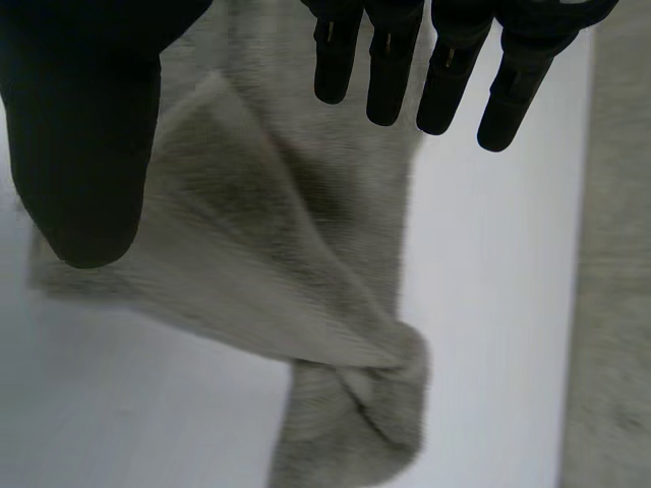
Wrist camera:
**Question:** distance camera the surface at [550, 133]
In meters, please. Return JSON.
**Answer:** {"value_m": 0.555}

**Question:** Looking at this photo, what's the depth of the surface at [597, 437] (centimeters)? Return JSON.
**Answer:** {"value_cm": 49.6}

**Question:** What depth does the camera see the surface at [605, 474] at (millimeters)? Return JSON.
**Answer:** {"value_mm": 477}

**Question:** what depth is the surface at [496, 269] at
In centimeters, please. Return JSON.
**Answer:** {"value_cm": 43.8}

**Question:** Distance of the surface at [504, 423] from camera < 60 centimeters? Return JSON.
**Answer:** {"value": true}

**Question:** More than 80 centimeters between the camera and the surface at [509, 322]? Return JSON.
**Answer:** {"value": false}

